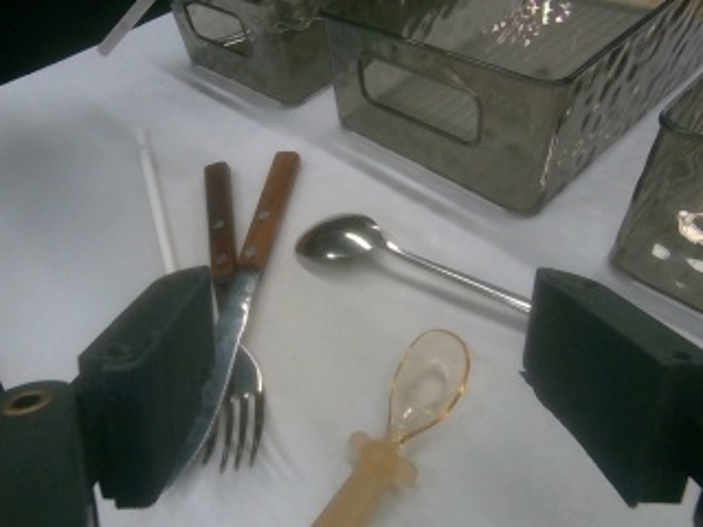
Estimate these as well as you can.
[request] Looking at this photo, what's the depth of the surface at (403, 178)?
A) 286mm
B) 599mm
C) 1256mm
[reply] A)
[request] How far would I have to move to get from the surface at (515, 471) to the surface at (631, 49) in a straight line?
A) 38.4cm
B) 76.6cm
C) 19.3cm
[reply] C)
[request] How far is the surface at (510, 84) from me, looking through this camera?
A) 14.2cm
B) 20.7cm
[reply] B)
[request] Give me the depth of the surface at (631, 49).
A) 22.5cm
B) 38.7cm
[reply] A)
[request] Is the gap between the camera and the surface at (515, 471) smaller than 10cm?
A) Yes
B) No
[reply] B)
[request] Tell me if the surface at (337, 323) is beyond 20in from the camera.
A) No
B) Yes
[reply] A)
